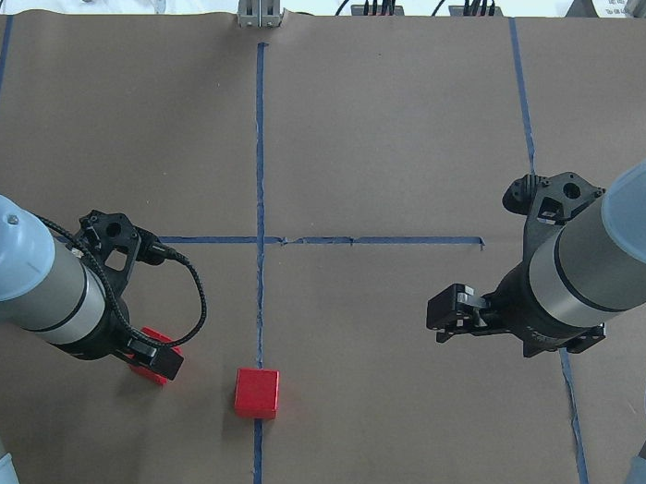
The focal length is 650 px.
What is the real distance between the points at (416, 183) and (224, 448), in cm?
46.5
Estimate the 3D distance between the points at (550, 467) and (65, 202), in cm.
73.4
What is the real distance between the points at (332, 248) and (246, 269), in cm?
12.3
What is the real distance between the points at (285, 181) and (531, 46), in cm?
46.4
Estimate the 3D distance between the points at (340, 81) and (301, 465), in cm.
58.4
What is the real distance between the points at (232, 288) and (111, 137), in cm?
30.5
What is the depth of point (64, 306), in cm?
51.6
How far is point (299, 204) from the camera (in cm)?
91.8
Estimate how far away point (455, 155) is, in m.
0.94
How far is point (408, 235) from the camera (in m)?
0.90
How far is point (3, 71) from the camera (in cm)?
99.0
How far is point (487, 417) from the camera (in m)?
0.82
